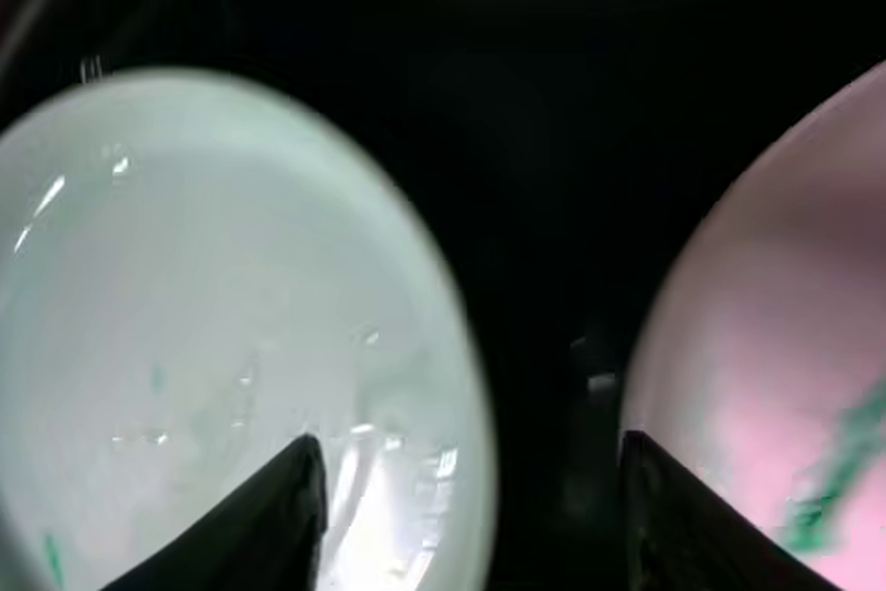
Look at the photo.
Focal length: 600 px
The white plate near (181, 303) — how far ahead of the fingertips along the approach axis (centimetres)? Digits only.
Answer: 8.6
Compute the lateral displacement of the white plate near (181, 303) from the center of the fingertips. Use centimetres.
Answer: 8.4 to the left
